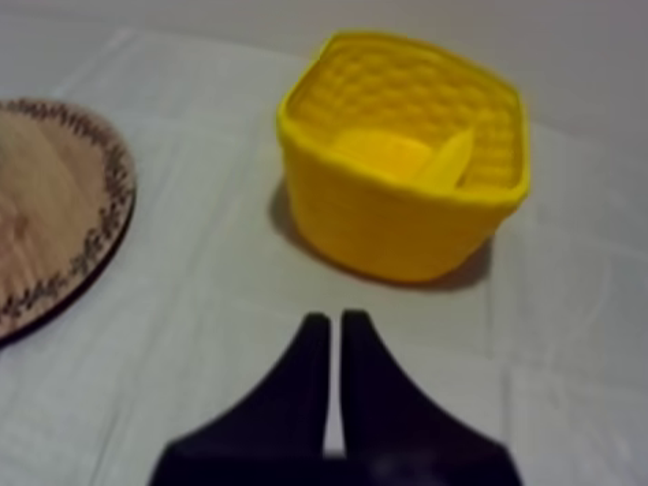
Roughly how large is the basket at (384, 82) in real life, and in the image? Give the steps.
Physical span ≈ 17.5 cm
Edge pixels: (283, 102), (509, 215)
Span in pixels = √((509 - 283)² + (215 - 102)²) = 253 px
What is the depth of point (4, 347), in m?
0.28
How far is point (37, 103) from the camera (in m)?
0.45
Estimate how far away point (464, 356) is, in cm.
36.0
